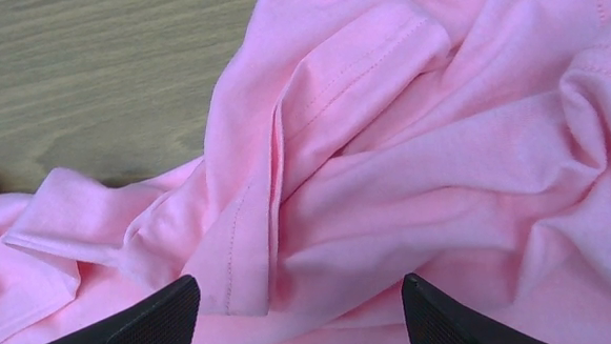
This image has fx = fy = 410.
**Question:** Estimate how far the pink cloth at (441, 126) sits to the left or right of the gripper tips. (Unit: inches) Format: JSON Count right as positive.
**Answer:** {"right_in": 2.2}

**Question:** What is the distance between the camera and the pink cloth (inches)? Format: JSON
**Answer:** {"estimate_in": 6.4}

